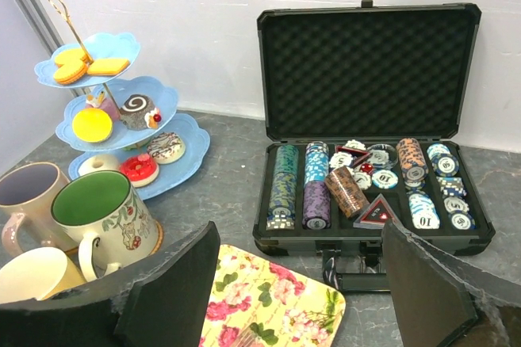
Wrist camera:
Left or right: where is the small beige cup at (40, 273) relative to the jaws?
Left
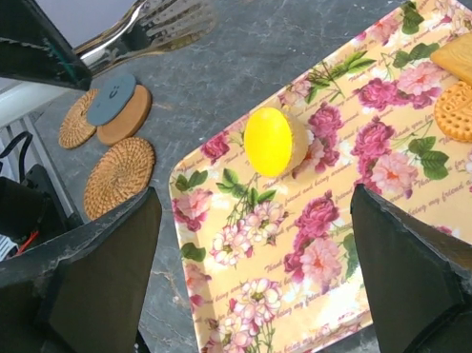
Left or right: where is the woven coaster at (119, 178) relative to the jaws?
Left
